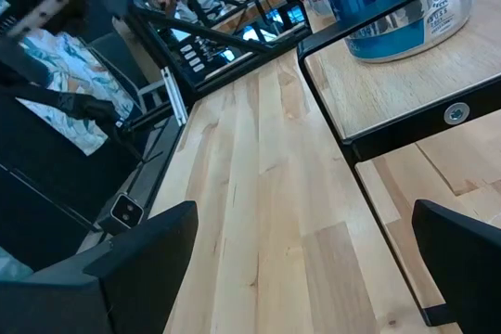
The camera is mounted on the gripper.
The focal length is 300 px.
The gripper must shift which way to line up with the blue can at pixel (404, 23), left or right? right
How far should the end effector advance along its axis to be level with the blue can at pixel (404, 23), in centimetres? 3.3 centimetres
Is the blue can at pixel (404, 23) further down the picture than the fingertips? no
